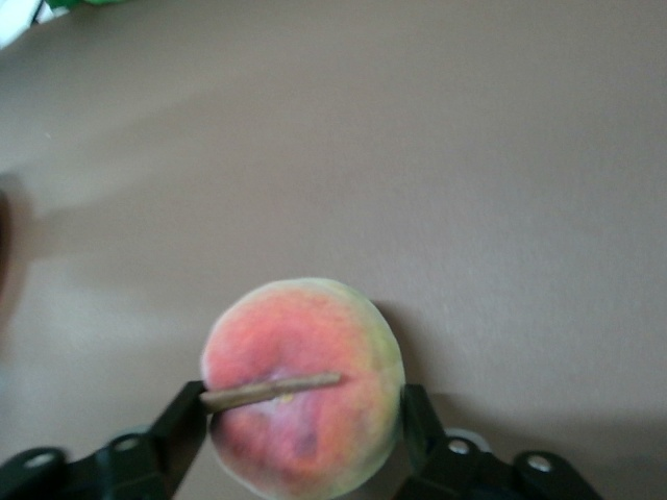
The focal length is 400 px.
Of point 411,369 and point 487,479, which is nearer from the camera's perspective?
point 487,479

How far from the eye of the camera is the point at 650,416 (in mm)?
140

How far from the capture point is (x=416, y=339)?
0.182 metres

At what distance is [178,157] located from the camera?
11.36 inches

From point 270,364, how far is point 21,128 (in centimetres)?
44.5

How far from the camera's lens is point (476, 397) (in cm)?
16.5

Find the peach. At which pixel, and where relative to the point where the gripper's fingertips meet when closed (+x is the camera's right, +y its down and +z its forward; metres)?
[302,385], offset (0.000, -0.014, -0.028)

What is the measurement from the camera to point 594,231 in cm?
16.1

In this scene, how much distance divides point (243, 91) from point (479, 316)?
0.701 feet

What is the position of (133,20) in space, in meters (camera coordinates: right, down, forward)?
(-0.188, -0.215, 0.371)

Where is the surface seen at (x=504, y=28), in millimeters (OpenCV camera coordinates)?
(85, -113, 201)

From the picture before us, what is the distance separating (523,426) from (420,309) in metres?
0.061

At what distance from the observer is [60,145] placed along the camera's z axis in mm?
371

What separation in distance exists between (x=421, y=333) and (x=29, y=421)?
0.292m

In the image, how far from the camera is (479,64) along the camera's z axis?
0.664 ft

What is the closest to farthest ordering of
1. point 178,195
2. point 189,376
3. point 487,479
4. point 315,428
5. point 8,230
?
point 487,479 < point 315,428 < point 189,376 < point 178,195 < point 8,230

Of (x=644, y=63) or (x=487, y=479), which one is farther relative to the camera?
(x=644, y=63)

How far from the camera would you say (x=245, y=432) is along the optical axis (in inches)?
5.39
